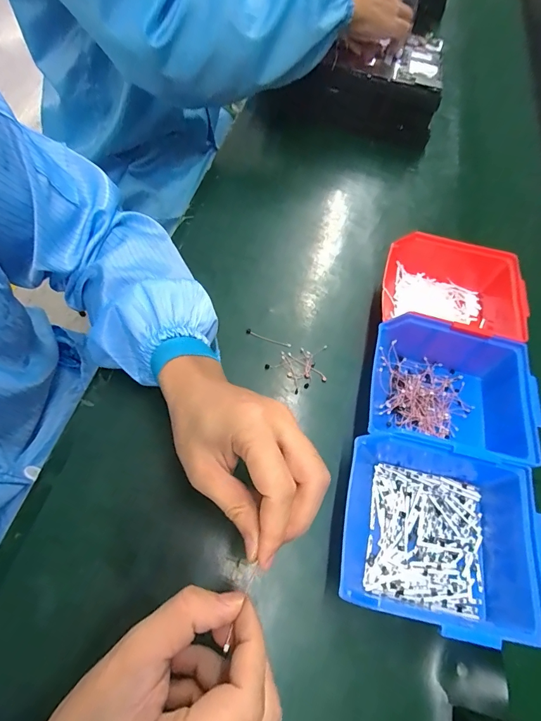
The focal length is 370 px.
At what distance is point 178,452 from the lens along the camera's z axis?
0.253 meters

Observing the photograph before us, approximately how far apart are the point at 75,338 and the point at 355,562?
1.421 ft

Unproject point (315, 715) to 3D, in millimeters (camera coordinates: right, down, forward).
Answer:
(32, 251, 265)

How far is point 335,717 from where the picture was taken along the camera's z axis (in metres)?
0.264

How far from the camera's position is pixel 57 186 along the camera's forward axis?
0.309 metres

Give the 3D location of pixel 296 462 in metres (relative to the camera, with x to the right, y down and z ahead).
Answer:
(0.015, 0.060, 0.220)

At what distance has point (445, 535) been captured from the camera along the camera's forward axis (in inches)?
12.69

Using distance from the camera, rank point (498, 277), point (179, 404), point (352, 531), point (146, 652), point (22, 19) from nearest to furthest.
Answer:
point (146, 652), point (179, 404), point (352, 531), point (498, 277), point (22, 19)

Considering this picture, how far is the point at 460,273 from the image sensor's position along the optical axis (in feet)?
1.440

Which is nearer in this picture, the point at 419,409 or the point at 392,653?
the point at 392,653

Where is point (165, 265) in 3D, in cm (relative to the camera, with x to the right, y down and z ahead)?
(-9.7, -8.9, 34.7)

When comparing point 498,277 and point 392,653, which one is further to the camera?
point 498,277

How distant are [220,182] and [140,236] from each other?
0.786 feet

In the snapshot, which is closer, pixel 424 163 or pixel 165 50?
pixel 165 50

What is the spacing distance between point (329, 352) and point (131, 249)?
8.64 inches

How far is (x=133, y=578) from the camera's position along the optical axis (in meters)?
0.285

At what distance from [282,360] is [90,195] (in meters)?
0.239

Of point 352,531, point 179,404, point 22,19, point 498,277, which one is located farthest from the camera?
point 22,19

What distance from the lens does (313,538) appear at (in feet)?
1.042

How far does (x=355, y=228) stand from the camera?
0.504m

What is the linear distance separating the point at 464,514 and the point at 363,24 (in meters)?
0.590

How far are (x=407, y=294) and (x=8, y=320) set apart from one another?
397mm

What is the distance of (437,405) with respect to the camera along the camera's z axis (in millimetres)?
369
